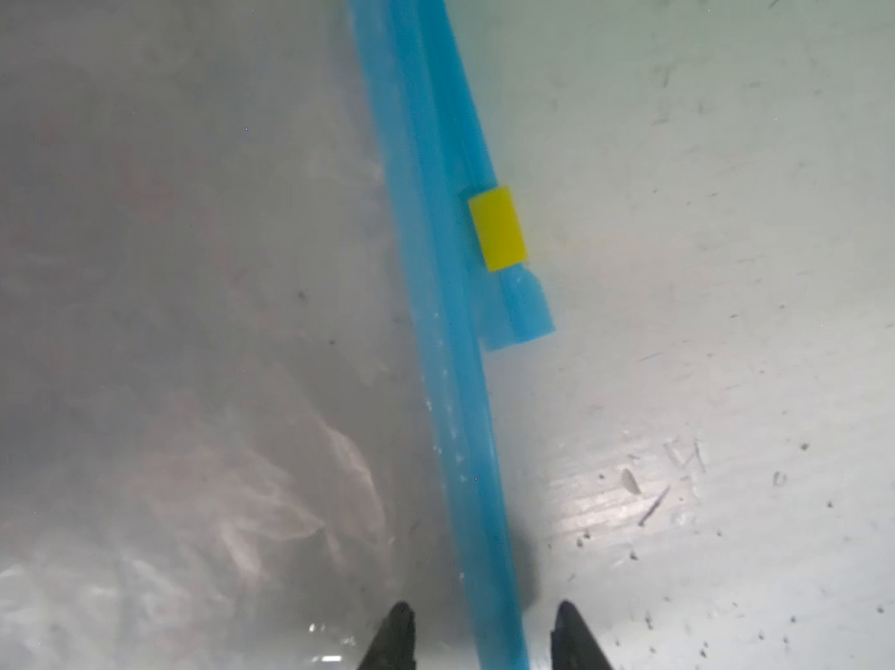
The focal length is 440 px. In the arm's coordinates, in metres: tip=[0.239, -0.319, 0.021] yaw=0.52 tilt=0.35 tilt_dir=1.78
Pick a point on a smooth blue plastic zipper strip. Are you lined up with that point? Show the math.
Smooth blue plastic zipper strip: at (472, 307)
Going straight down, the gripper lands at: (476, 597)
Offset right in the image ≈ -0.001 m
Offset up in the image ≈ 0.064 m
Image right, in the arm's axes = (cos(yaw), sin(yaw)) = (cos(0.52), sin(0.52)) = (0.868, 0.497)
Image up, in the arm's axes = (-sin(yaw), cos(yaw)) = (-0.497, 0.868)
Move = offset right · image right + offset up · image up = -0.001 · (0.868, 0.497) + 0.064 · (-0.497, 0.868) = (-0.033, 0.055) m
Target = tip + move = (0.239, -0.319) + (-0.033, 0.055) = (0.206, -0.264) m
Distance to move = √((-0.033)² + 0.055²) = 0.064 m
Lined up (within 0.02 m)? 0.064 ≥ 0.02, so no
